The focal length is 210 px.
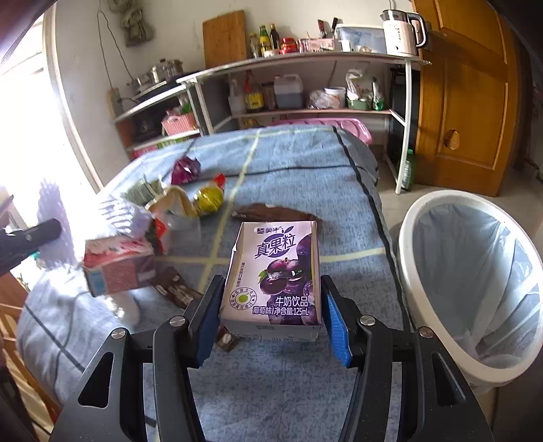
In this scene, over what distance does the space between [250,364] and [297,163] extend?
0.260 m

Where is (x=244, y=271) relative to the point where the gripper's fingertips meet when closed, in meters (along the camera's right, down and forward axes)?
(-0.016, -0.013, -0.014)

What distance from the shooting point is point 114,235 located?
173 mm

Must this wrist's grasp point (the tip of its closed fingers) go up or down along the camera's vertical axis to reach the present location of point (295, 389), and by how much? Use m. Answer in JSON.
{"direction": "down", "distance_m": 0.060}

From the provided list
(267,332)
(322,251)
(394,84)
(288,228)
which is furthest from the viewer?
(394,84)

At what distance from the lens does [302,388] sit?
98 mm

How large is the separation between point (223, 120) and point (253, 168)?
1013 mm

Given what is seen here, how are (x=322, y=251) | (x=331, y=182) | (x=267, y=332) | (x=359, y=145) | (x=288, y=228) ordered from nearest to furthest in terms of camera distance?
(x=267, y=332)
(x=288, y=228)
(x=322, y=251)
(x=331, y=182)
(x=359, y=145)

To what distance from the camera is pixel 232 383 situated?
4.11 inches

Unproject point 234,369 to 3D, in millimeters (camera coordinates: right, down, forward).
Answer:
(-23, 90, 111)

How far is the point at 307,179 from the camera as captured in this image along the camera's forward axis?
0.842 ft

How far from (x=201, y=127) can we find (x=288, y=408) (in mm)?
1156

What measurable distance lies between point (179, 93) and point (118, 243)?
44.26 inches

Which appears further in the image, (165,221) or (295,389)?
(165,221)

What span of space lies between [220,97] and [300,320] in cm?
133.0

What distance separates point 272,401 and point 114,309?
14.9 cm

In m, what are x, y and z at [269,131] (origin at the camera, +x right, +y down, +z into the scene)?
(-0.002, -0.212, 0.419)

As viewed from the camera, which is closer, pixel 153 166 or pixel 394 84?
pixel 153 166

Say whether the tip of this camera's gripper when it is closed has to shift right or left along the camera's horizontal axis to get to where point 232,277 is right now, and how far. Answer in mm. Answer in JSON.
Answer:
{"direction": "left", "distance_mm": 22}

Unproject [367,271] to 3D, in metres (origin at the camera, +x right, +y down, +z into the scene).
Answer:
(0.076, 0.034, 0.150)

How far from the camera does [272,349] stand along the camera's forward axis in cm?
12.0

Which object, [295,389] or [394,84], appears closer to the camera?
[295,389]

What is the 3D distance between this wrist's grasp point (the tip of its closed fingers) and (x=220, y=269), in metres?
0.068

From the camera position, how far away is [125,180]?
410 mm

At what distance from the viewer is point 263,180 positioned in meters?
0.274

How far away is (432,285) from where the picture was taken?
0.239 metres

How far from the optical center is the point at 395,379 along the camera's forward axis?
0.087 m
